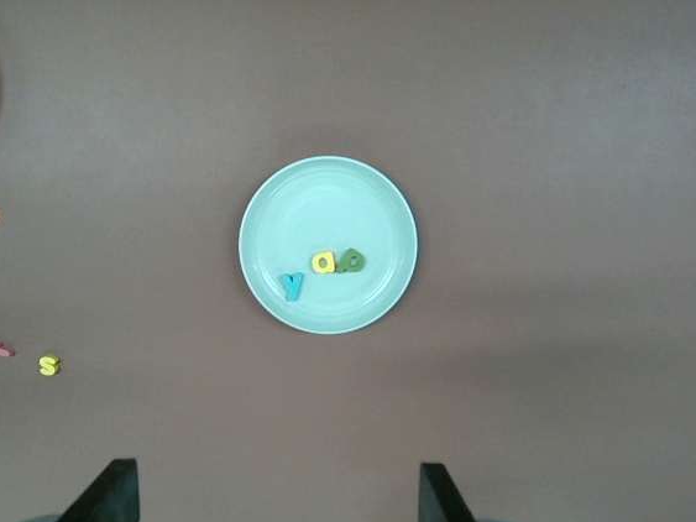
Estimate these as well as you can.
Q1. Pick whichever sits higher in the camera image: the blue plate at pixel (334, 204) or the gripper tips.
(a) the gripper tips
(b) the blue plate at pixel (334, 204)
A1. b

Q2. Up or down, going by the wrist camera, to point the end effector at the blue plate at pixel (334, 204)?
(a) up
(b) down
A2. a

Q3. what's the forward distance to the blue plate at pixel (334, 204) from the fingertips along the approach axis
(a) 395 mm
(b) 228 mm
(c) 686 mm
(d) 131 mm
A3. a

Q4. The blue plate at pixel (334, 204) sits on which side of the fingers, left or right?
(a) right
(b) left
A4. a

